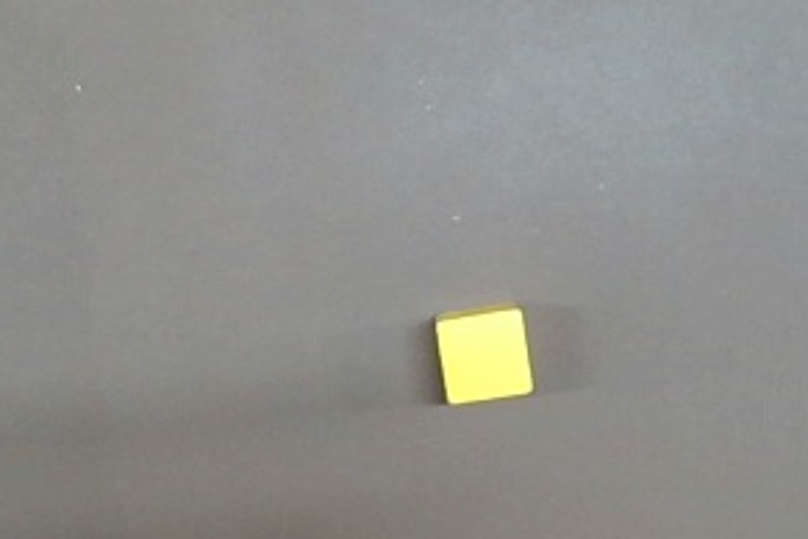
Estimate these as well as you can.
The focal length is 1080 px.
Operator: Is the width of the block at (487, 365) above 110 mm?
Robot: No
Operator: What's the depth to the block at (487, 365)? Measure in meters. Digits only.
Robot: 0.634
